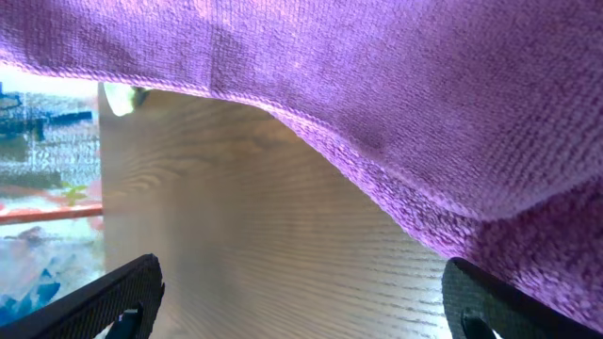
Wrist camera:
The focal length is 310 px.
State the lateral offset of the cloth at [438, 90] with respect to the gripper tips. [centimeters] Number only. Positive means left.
-5.3
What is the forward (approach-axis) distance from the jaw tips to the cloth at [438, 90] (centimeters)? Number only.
4.6
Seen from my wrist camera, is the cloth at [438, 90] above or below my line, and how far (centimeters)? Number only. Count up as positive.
+5.0
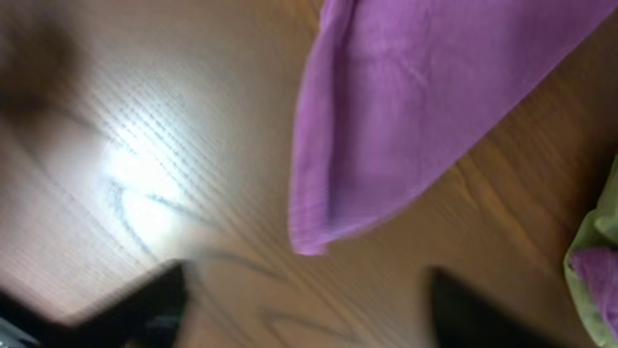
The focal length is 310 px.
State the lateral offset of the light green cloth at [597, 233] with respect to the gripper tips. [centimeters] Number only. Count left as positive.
-27.4
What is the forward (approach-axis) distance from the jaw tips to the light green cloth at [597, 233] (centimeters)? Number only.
17.3
